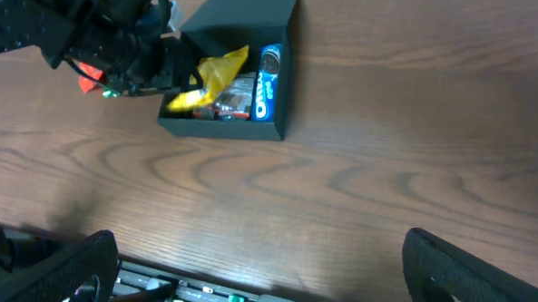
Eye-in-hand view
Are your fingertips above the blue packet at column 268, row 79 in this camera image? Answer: no
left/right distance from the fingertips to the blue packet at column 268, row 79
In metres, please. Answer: right 0.018
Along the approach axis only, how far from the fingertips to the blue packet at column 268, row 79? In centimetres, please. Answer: 42.5
